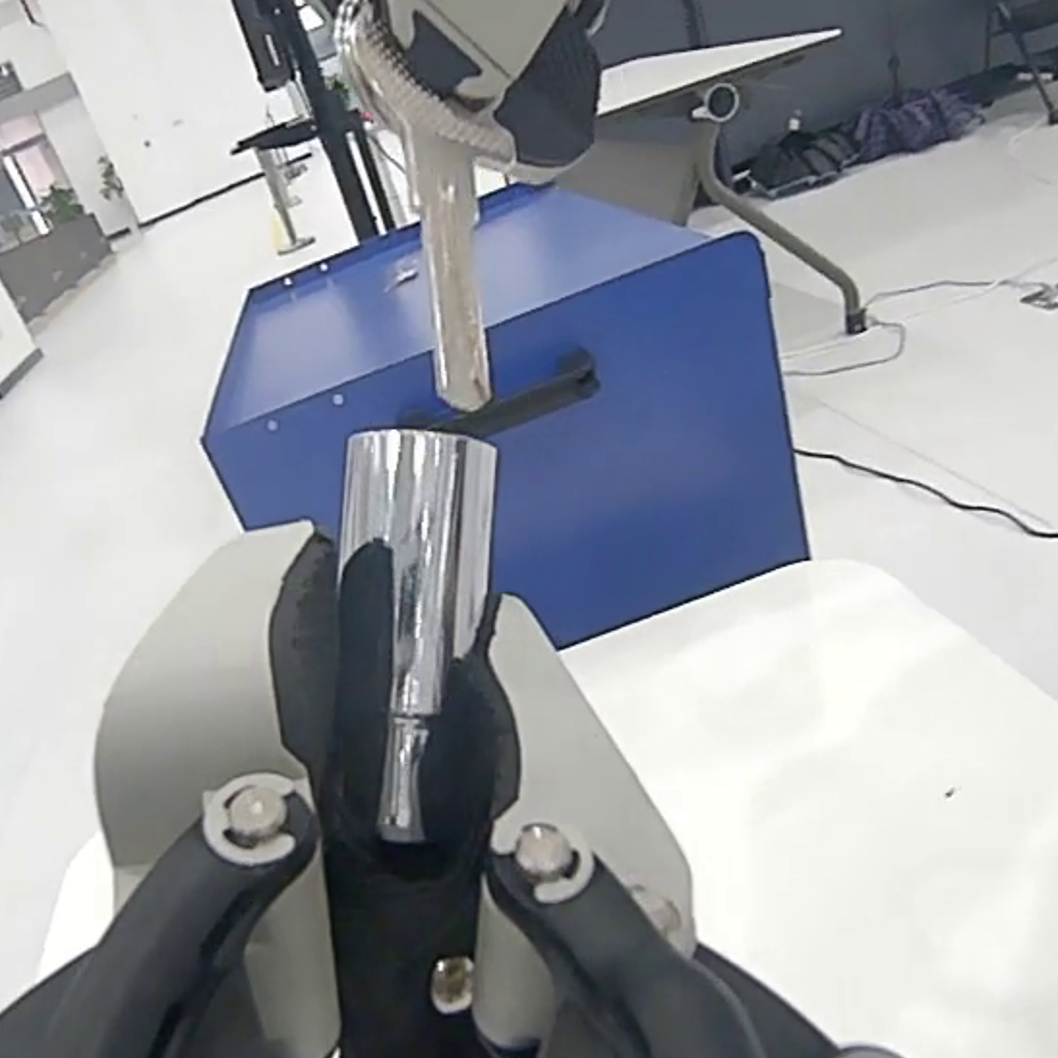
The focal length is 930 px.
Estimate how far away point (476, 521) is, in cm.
12.0
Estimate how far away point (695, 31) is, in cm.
353.4
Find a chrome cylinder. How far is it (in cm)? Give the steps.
Position in the image: (418, 490)
Edges: (397, 839), (421, 430)
Size in pixels = sqrt((421 - 397)**2 + (839 - 430)**2) = 410 px
Actual size ~ 5.1 cm
Depth = focal length * actual size / size in pixels = 930 * 5.1 / 410 = 11.6 cm
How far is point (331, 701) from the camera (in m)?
0.115
